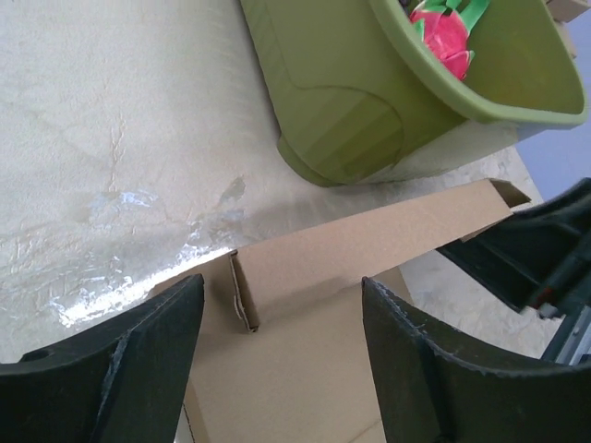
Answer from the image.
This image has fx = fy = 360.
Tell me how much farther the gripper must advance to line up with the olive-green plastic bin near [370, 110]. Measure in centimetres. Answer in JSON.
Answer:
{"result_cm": 13.6}
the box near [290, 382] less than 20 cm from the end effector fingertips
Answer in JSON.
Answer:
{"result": true}
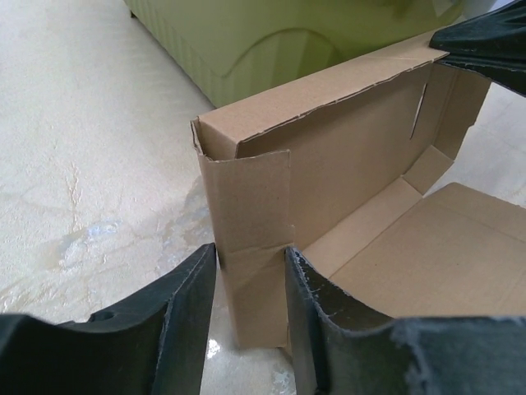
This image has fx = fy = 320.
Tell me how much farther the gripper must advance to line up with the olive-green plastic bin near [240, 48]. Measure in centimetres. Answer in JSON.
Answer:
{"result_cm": 13.1}
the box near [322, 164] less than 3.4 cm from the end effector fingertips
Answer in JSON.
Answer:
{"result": false}
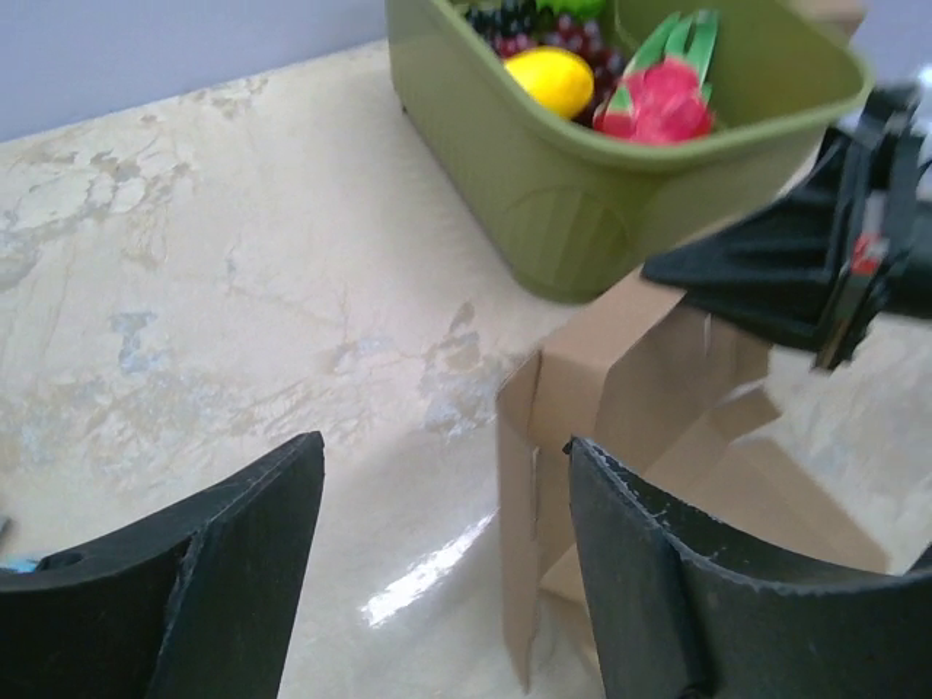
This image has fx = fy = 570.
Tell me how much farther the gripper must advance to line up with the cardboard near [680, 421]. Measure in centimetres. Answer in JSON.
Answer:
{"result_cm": 14.0}
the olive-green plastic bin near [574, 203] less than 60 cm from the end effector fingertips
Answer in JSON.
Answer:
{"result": true}
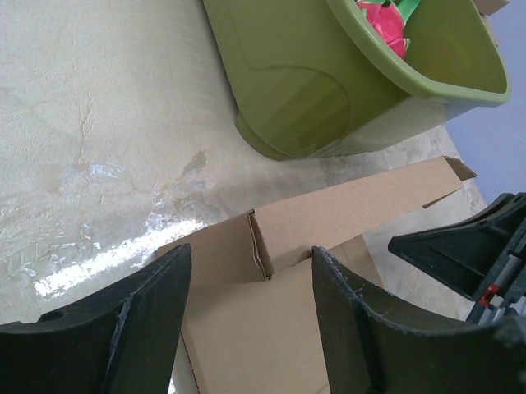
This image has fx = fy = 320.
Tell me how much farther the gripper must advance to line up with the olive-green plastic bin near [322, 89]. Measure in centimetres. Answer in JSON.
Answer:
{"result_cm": 13.6}
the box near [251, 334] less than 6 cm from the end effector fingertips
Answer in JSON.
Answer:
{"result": false}
